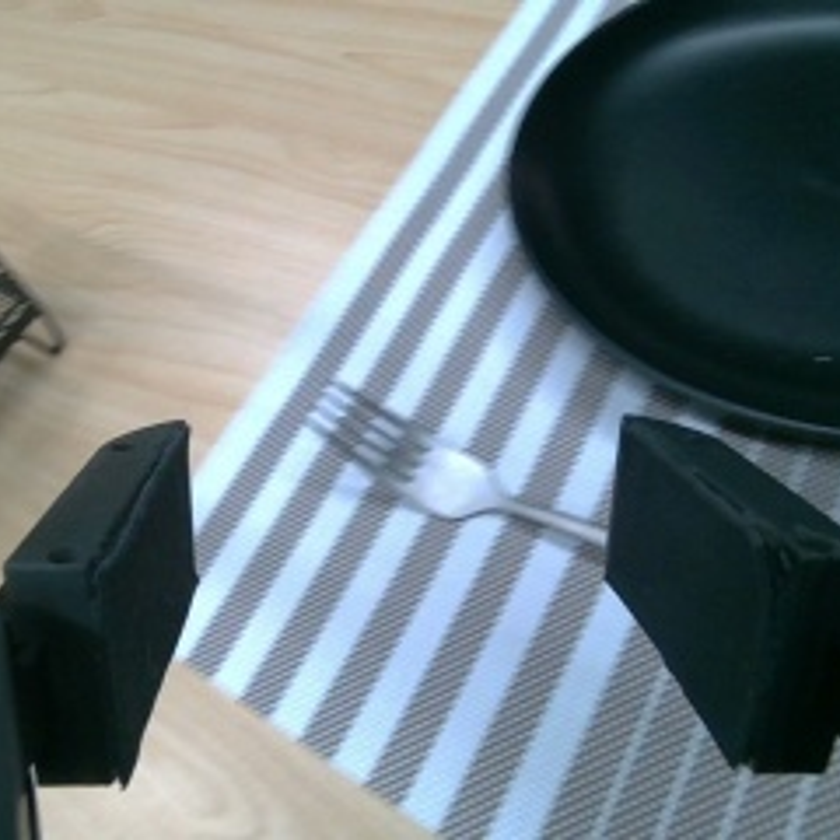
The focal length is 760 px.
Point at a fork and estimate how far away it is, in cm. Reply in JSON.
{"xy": [442, 481], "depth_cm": 24.6}
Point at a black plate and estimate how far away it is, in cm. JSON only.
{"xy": [799, 173], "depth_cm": 26.2}
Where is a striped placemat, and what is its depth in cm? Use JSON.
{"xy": [428, 638], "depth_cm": 22.3}
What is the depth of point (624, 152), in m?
0.28
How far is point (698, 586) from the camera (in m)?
0.08
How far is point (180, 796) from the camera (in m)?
0.22
